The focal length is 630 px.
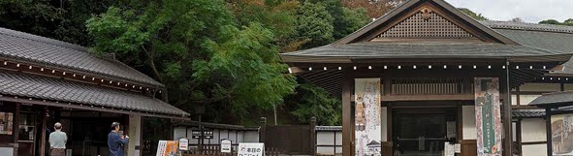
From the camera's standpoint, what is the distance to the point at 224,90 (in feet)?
82.8

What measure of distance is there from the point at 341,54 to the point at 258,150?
130 inches

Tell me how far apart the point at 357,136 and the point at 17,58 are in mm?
9569

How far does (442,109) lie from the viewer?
759 inches

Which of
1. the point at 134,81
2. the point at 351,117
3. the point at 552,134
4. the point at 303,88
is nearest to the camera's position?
the point at 552,134

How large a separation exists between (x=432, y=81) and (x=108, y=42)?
12511mm

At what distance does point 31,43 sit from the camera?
70.2ft

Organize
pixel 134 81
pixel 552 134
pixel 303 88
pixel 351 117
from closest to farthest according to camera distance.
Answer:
pixel 552 134, pixel 351 117, pixel 134 81, pixel 303 88

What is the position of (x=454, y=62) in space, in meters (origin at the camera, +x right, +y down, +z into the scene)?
(4.34, -0.40, 16.15)

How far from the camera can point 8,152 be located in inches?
679

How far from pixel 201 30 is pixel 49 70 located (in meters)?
6.44

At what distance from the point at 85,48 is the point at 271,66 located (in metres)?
7.16

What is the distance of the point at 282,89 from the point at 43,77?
10532 mm

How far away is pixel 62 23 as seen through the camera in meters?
29.3

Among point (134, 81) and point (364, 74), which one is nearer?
point (364, 74)

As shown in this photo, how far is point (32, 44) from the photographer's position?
69.7 ft

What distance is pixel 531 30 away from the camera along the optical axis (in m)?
27.9

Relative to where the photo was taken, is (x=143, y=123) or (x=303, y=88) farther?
(x=303, y=88)

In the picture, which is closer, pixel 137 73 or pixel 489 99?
pixel 489 99

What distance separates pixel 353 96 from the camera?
56.7 feet

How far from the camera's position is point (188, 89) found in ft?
85.9

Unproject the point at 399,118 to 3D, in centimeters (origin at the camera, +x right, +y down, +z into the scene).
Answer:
(359, 129, 1984)

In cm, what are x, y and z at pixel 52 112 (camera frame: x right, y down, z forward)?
(-796, 119, 2193)
